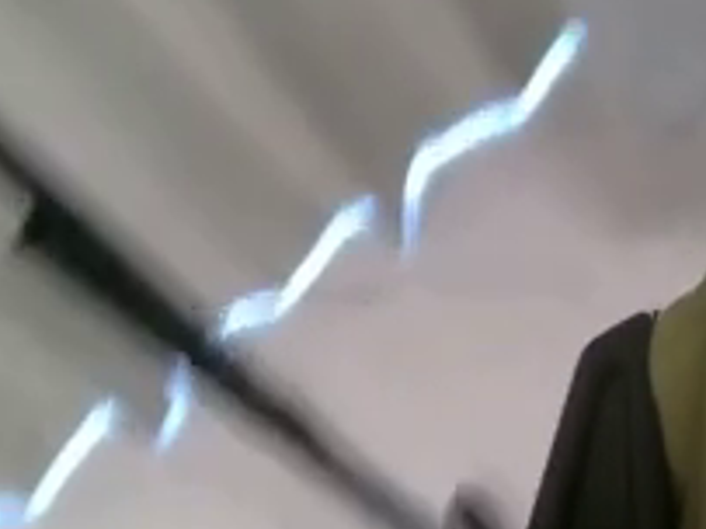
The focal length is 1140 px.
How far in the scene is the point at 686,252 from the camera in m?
1.321

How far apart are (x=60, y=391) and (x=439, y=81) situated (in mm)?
630

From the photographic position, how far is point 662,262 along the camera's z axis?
133.3 centimetres

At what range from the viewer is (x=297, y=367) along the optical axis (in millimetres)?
1513

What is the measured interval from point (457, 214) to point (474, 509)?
0.439m

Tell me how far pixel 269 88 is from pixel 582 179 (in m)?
0.408

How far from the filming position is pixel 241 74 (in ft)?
4.552

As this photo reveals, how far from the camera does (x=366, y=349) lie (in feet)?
4.848

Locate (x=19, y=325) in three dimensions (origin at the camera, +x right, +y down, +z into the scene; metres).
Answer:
(-0.387, 0.078, 1.444)

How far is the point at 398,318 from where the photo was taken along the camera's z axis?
148.3cm

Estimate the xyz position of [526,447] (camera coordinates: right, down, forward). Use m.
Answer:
(0.202, 0.210, 1.276)

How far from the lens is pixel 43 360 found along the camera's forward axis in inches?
58.49

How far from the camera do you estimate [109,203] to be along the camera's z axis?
1.412 m

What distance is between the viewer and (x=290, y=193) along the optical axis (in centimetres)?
152.0

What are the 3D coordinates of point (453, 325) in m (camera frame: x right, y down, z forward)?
(0.133, 0.078, 1.433)

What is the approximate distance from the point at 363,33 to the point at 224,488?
1.946 ft

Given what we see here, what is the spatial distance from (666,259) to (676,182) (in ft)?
0.377

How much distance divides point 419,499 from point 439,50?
1.878ft
